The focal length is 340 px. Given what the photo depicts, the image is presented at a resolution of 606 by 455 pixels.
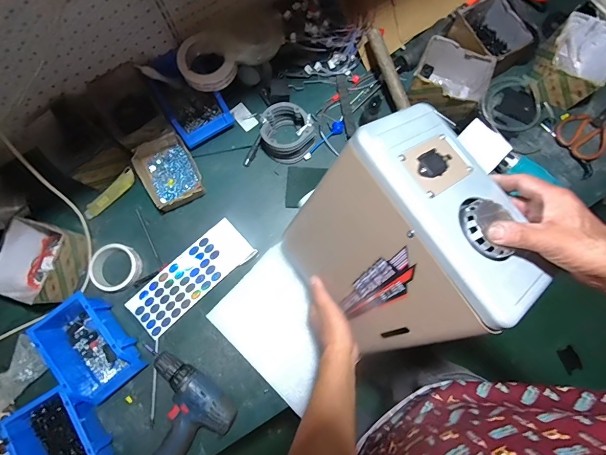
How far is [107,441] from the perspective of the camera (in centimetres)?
63.5

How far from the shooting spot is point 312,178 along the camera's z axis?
729mm

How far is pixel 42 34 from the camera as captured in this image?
54.5 centimetres

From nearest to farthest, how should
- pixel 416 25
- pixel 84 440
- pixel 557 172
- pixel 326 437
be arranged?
1. pixel 326 437
2. pixel 84 440
3. pixel 557 172
4. pixel 416 25

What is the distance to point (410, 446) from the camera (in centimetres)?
29.7

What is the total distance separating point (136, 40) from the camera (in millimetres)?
641

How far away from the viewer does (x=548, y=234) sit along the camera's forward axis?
327 mm

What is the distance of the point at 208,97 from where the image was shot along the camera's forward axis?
74.5cm

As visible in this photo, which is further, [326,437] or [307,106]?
[307,106]

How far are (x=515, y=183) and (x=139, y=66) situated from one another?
0.683m

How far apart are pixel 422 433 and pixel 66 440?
2.248 feet

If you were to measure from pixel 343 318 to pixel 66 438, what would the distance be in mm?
587

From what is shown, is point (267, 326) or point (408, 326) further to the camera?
point (267, 326)

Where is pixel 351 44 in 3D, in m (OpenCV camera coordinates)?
(0.103, -0.392, 0.721)

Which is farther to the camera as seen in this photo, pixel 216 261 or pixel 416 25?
pixel 416 25

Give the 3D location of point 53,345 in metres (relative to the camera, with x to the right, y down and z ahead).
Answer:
(-0.464, 0.219, 0.625)

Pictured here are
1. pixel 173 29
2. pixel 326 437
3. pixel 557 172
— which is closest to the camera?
pixel 326 437

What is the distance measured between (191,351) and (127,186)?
0.375 meters

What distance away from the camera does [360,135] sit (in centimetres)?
37.0

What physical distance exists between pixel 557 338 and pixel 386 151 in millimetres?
1468

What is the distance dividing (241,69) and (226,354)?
60.7 cm

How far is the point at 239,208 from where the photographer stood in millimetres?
722

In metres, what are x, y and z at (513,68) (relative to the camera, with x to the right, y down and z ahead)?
(0.478, -0.361, 0.763)
